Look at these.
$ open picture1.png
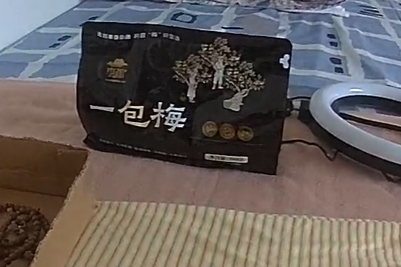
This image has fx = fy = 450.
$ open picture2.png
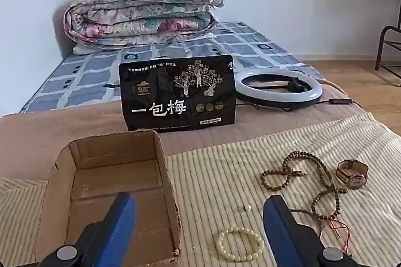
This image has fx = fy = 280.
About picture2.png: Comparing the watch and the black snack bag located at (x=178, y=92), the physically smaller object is the watch.
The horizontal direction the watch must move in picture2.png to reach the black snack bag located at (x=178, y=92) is left.
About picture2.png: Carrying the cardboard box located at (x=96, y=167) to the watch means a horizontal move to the right in the frame.
